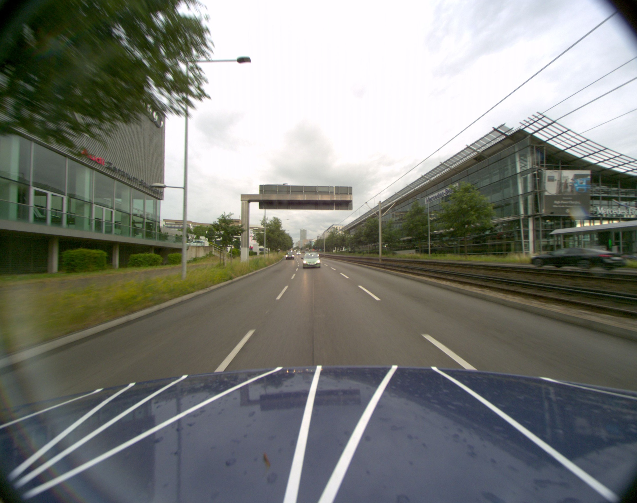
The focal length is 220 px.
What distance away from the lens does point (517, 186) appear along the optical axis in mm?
37443

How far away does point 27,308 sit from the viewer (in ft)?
14.9

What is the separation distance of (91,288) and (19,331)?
334 cm

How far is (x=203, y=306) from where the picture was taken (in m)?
7.39

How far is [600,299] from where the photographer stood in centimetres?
634

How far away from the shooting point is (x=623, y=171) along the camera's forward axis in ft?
120

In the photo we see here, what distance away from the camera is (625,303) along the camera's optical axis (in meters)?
5.91

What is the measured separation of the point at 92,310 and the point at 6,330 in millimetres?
1238

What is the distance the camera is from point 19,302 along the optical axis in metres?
4.78

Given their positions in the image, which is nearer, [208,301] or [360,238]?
[208,301]

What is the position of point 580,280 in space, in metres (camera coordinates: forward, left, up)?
(8.40, -9.80, -1.00)

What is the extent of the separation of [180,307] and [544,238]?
172ft

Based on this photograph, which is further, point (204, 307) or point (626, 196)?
point (626, 196)

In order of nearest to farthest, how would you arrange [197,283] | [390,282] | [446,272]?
[197,283] → [390,282] → [446,272]

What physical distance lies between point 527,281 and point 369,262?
1885cm

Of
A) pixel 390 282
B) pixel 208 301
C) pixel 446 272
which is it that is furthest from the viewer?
pixel 446 272

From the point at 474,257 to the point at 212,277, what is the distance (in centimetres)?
3288

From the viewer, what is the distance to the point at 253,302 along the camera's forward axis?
7771 mm

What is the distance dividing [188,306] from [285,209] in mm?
17623

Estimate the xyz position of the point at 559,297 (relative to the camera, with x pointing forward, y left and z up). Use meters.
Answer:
(7.29, -7.83, -1.43)

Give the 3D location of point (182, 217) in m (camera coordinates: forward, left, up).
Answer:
(10.90, 6.67, 1.77)

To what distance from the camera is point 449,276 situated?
42.8ft
